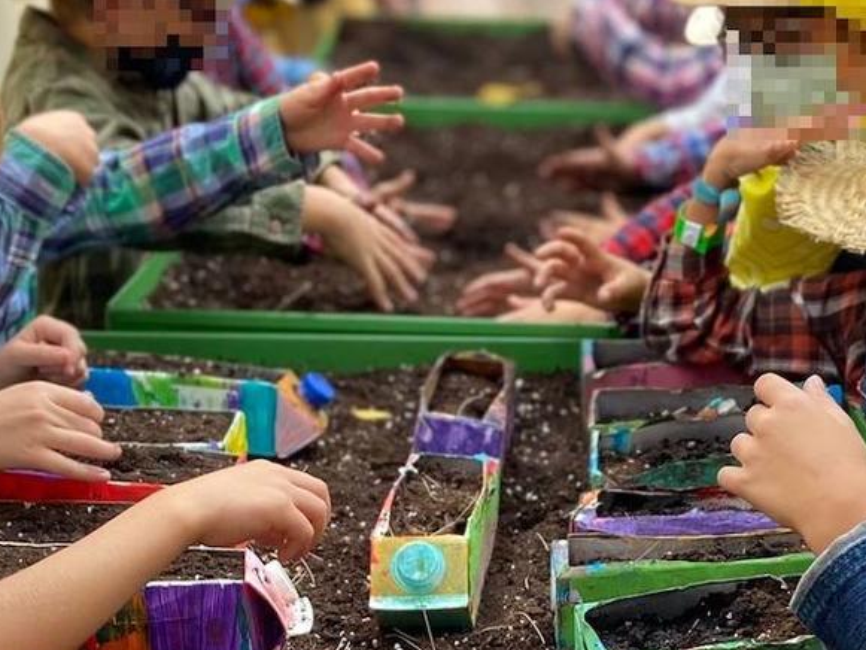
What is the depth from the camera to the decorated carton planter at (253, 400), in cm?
270.3
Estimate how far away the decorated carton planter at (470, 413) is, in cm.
278.1
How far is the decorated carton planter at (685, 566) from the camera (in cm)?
210.4
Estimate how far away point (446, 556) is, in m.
2.17
